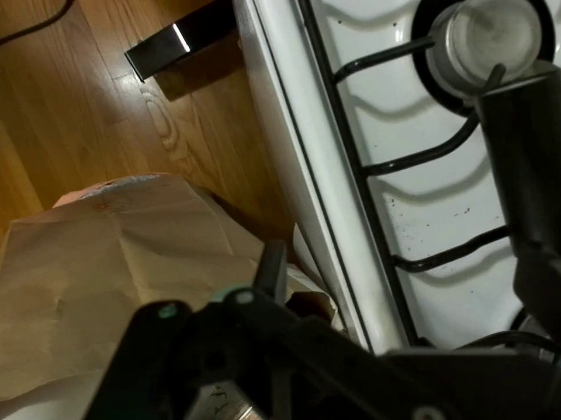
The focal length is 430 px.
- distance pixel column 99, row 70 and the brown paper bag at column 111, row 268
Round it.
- 35 inches.
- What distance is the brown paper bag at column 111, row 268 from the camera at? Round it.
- 15 inches.
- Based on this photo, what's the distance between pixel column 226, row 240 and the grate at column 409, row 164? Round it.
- 11 inches.
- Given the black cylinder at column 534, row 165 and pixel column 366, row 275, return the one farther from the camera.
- Pixel column 366, row 275.
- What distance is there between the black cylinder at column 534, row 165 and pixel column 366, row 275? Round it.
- 4 inches.
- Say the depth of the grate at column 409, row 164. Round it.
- 9 inches.
